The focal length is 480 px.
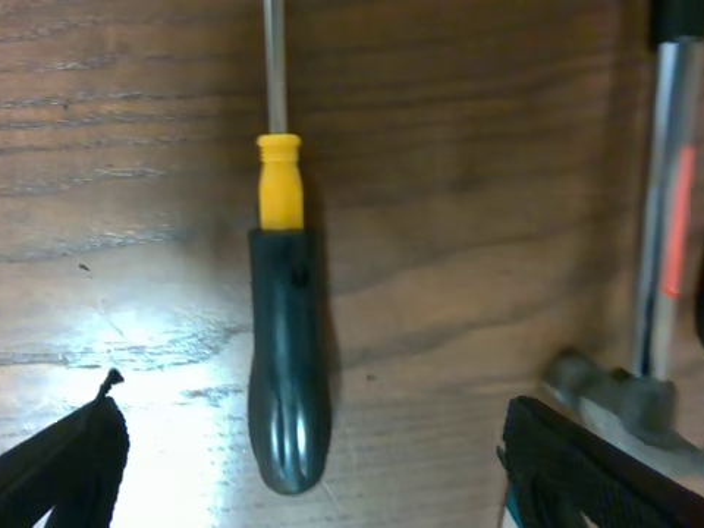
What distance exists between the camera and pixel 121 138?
12.0 centimetres

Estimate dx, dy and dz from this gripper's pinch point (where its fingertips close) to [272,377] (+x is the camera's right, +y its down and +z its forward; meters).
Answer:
(-0.013, -0.004, 0.031)

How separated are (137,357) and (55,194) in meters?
0.051

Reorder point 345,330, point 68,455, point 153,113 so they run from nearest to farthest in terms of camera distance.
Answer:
point 68,455, point 153,113, point 345,330

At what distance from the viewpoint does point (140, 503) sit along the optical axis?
0.480ft

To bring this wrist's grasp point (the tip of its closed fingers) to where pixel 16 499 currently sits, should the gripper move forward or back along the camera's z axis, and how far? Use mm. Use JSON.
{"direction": "back", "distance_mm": 36}

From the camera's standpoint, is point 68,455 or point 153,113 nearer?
point 68,455

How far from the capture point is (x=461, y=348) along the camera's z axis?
151 mm

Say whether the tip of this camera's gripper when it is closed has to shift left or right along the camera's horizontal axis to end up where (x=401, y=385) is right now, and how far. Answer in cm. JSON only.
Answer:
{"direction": "right", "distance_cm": 2.4}

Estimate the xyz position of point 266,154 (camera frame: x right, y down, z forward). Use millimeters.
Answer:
(-22, -27, 117)

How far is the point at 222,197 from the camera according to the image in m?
0.128

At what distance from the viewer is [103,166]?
12.1 cm

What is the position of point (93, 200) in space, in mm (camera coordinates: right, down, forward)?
(-70, -17, 123)

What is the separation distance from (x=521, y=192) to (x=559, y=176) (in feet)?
0.039

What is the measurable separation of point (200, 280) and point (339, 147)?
5.4 centimetres

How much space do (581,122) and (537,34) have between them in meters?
0.028

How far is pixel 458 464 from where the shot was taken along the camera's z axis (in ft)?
0.528

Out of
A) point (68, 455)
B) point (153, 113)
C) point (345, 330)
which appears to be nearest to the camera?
point (68, 455)

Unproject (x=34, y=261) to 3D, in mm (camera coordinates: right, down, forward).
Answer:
(-88, -1, 124)

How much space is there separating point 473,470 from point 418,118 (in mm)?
115

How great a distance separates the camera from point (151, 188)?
12.5 cm

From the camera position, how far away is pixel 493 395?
156 millimetres

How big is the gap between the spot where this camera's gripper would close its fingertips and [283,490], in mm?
49

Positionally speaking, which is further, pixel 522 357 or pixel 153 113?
pixel 522 357

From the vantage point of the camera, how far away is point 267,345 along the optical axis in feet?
0.408

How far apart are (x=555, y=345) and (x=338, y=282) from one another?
0.073 meters
